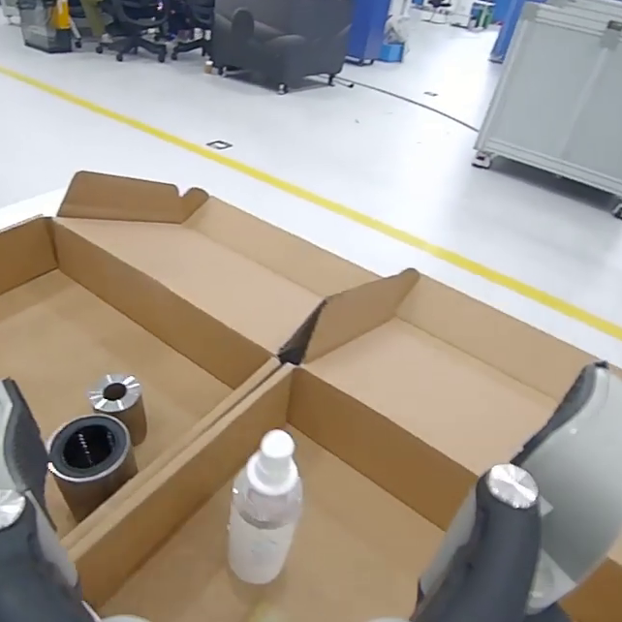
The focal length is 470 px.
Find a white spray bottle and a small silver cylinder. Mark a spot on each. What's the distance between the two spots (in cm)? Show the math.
White spray bottle: at (265, 516), depth ≈ 24.4 cm
Small silver cylinder: at (115, 401), depth ≈ 33.5 cm
Gap across the image ≈ 12.1 cm
Depth gap = 33.5 - 24.4 = 9.1 cm
Total distance = √(gap across the image² + depth gap²) = √(12.1² + 9.1²) = 15.1 cm
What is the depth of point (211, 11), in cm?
372.9
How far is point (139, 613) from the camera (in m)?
0.284
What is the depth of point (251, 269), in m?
0.555
